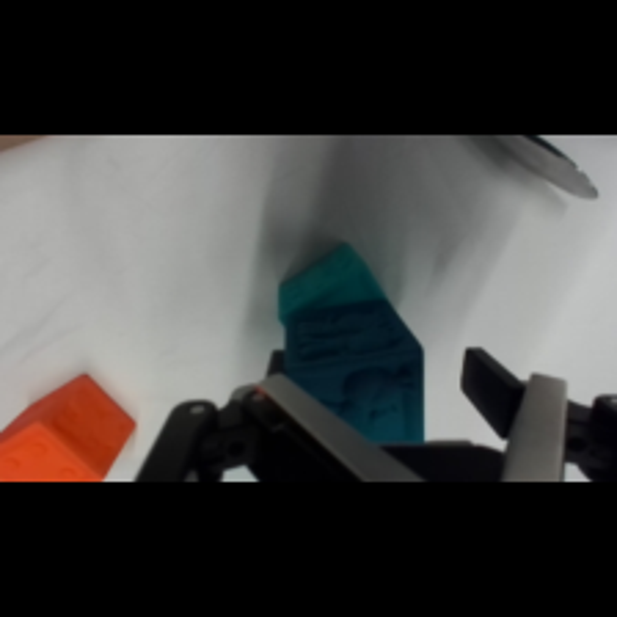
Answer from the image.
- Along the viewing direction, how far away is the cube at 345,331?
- 15.2 cm or so.
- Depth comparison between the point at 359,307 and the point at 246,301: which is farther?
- That would be the point at 246,301.
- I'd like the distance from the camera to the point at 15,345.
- The camera is 22.4 cm from the point at 15,345.
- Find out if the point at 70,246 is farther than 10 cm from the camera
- Yes
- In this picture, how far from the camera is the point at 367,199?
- That's 20.6 cm.
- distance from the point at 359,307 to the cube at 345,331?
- The distance is about 2.4 cm.
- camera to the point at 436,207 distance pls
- About 21.1 cm.
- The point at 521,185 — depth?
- About 21.0 cm from the camera.
